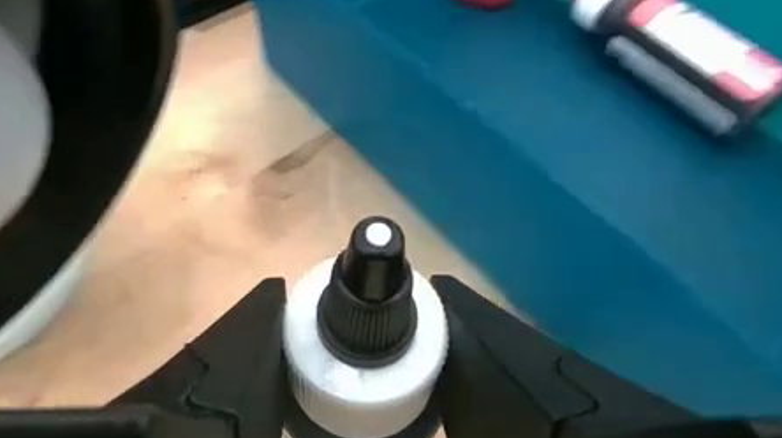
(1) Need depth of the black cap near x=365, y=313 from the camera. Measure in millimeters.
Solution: The depth is 79 millimeters.
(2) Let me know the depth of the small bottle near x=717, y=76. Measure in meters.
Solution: 0.241 meters from the camera.
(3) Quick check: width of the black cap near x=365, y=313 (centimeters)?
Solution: I'd estimate 1.2 centimeters.
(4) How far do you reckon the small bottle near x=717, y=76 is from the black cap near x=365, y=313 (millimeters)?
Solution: About 243 millimeters, straight-line.
